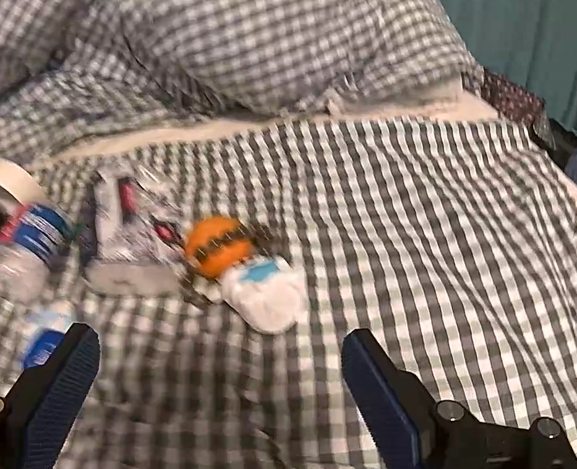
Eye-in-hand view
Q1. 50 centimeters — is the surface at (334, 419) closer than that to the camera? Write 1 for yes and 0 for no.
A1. 1

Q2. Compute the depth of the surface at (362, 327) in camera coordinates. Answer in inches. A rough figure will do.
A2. 11 inches or so.

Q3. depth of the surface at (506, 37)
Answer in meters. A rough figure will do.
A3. It's 1.48 meters away.

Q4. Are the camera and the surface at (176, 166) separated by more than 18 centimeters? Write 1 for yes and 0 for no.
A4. 1

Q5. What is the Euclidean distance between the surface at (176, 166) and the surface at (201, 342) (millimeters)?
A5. Somewhere around 243 millimeters.

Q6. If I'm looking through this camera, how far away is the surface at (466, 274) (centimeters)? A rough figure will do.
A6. The depth is 31 centimeters.

